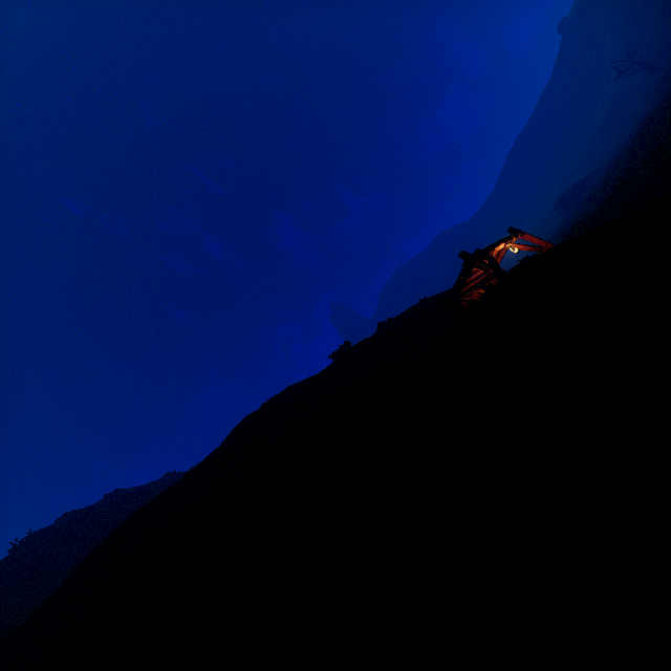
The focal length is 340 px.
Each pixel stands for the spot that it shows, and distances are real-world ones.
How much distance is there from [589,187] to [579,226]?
34391mm

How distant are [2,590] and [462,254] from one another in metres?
33.6

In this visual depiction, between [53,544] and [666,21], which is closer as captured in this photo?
[53,544]

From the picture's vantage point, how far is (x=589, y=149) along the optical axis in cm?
6006

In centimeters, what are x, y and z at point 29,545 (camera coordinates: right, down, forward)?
(-2310, 1589, 2536)

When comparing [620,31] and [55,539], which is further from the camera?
[620,31]

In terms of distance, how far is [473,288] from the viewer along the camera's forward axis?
15.1 meters

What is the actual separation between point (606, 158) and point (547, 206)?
75.4ft

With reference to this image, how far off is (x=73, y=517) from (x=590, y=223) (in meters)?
42.8

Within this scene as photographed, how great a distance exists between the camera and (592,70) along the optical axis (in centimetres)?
6788

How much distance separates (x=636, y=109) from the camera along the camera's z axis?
4888cm

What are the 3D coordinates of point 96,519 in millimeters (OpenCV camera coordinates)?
(-19406, 14971, 27297)

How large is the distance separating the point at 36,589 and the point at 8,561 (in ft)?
20.4

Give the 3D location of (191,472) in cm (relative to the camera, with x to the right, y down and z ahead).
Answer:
(-494, 469, 1151)

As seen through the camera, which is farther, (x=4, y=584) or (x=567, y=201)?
(x=567, y=201)

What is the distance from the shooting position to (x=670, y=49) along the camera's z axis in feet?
146

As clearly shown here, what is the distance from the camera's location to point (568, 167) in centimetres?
6975

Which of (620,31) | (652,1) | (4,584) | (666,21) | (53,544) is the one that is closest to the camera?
(4,584)

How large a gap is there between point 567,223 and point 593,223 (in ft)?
86.9

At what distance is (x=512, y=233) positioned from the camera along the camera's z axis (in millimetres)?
14086

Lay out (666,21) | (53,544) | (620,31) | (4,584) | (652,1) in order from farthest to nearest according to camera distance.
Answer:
(620,31) → (652,1) → (666,21) → (53,544) → (4,584)

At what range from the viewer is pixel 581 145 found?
6669 centimetres

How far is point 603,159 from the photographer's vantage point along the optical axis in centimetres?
4956
